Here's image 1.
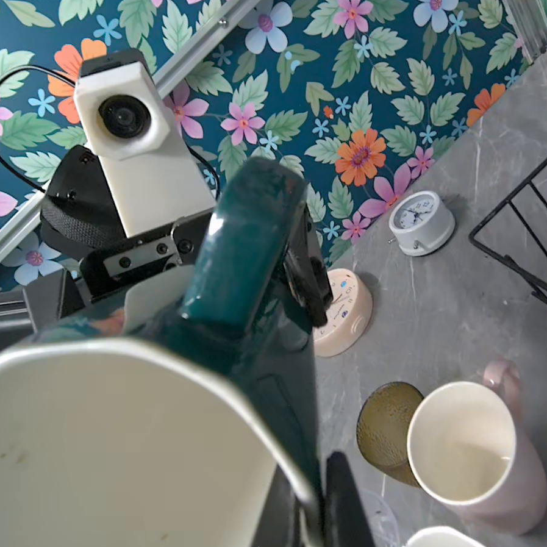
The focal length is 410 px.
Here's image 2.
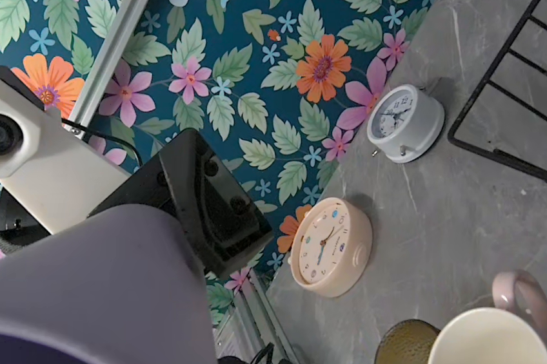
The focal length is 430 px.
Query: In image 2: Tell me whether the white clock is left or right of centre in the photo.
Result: right
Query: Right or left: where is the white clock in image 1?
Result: right
